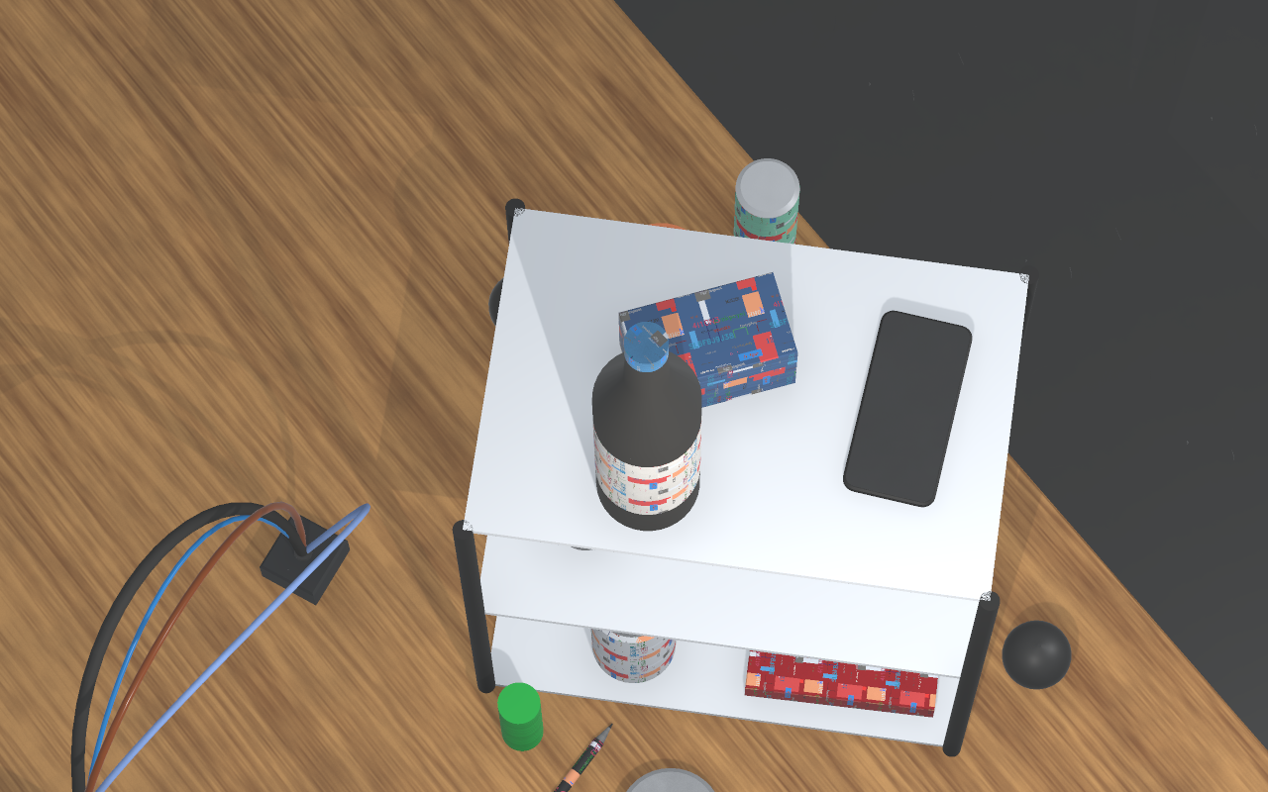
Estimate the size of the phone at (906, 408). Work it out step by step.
True size ~ 14.2 cm
Edge pixels: (886, 498), (928, 318)
Size in the image = sqrt((928 - 886)**2 + (498 - 318)**2) = 185 px
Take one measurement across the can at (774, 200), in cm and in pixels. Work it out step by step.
True size ~ 5.1 cm
Edge pixels: (735, 197), (797, 202)
Size in the image = sqrt((797 - 735)**2 + (202 - 197)**2) = 62 px
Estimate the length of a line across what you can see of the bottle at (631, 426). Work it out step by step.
True size ~ 7.4 cm
Edge pixels: (593, 426), (700, 426)
Size in the image = 700 - 593 = 107 px
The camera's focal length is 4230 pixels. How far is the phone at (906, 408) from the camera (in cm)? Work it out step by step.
Depth = focal length * true size / size in the image = 4230 * 14.2 / 185 = 324.7 cm
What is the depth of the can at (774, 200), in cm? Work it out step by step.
Depth = focal length * true size / size in the image = 4230 * 5.1 / 62 = 348.0 cm
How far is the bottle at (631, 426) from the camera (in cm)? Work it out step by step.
Depth = focal length * true size / size in the image = 4230 * 7.4 / 107 = 292.5 cm
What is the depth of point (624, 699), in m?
3.477
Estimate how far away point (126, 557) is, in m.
3.525
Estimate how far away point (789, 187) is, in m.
3.485
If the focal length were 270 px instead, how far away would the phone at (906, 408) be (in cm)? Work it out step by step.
Depth = focal length * true size / size in the image = 270 * 14.2 / 185 = 20.7 cm
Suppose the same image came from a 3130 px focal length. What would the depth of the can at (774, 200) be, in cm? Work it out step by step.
Depth = focal length * true size / size in the image = 3130 * 5.1 / 62 = 257.5 cm
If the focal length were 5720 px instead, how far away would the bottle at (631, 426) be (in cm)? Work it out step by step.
Depth = focal length * true size / size in the image = 5720 * 7.4 / 107 = 395.6 cm
